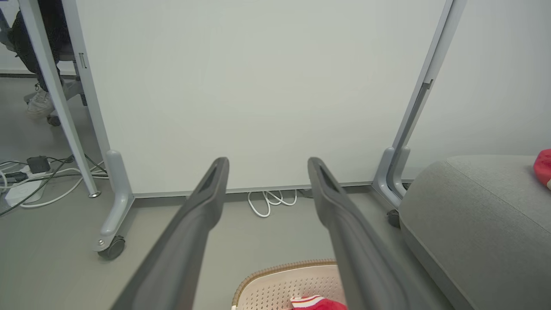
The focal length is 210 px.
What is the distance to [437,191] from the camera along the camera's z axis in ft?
1.742

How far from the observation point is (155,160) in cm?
64.7

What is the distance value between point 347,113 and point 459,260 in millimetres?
481

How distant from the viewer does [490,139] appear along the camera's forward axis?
902 millimetres

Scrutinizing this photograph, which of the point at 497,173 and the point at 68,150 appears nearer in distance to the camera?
the point at 497,173

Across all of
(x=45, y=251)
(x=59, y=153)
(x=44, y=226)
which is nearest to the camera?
(x=45, y=251)

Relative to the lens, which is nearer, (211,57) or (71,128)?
(211,57)

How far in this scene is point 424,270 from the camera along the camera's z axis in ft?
2.041

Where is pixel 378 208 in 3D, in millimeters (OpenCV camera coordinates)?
(424, 244, 858)

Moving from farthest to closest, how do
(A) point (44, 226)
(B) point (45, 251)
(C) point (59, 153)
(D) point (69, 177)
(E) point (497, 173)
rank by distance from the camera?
(C) point (59, 153)
(D) point (69, 177)
(A) point (44, 226)
(B) point (45, 251)
(E) point (497, 173)

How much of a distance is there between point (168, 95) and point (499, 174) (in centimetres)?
84.1

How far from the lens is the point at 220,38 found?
1.722 feet

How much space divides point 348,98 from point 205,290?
683 mm

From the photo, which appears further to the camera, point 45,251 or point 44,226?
point 44,226

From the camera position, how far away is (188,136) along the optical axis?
63.1 cm

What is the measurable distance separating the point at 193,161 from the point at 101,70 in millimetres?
337

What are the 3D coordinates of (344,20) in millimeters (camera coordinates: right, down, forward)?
(187, -352, 560)

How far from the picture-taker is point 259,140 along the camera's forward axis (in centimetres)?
68.4

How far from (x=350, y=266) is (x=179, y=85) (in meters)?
0.608

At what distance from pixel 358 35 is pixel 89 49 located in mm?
694

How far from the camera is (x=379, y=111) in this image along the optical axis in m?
0.723

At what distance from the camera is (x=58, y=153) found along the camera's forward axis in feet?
3.110

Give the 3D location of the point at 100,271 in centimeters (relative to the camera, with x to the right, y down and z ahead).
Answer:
(-46.3, 32.4, 53.3)
